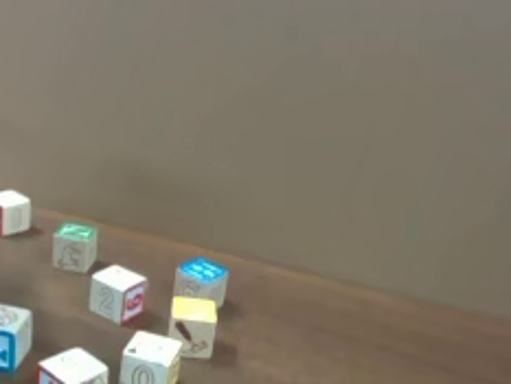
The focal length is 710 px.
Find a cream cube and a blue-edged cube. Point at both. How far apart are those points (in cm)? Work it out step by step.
Cream cube: at (148, 380), depth ≈ 42.8 cm
Blue-edged cube: at (1, 330), depth ≈ 43.4 cm
Difference across the image ≈ 9.4 cm
Depth difference = 43.4 - 42.8 = 0.6 cm
Distance = √(difference across the image² + depth difference²) = √(9.4² + 0.6²) = 9.4 cm
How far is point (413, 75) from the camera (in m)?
0.552
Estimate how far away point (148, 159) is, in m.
0.652
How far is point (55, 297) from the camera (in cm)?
53.9
